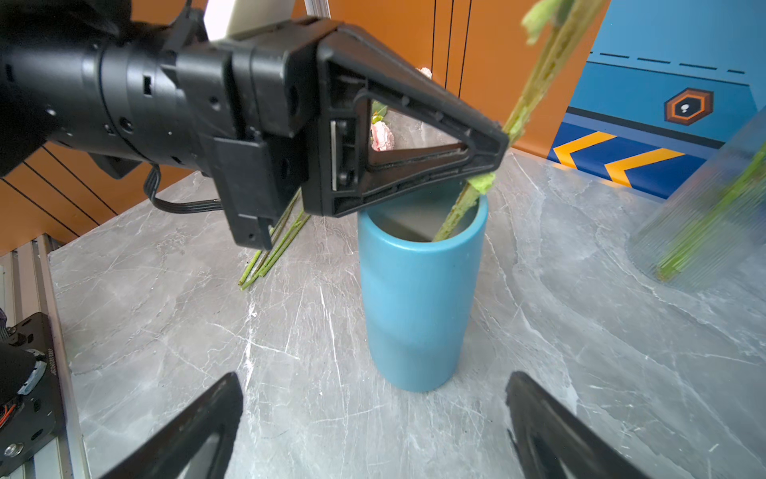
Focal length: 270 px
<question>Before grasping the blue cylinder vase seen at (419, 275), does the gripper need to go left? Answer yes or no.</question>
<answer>no</answer>
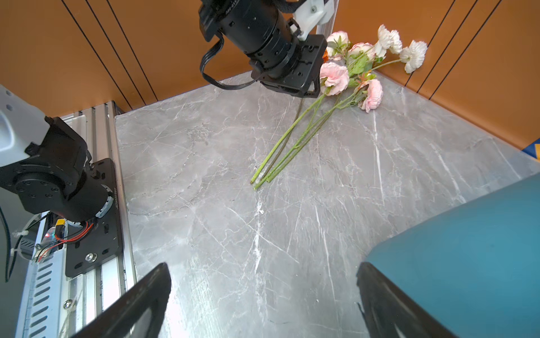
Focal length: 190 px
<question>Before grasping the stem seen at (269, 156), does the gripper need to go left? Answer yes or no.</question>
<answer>no</answer>
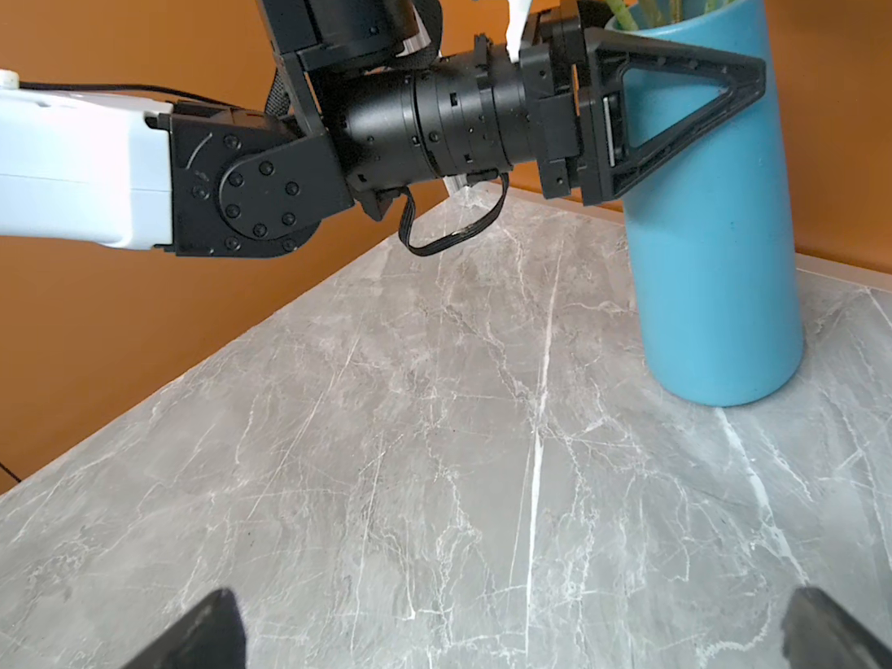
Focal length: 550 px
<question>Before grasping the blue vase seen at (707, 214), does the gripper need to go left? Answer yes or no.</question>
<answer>no</answer>
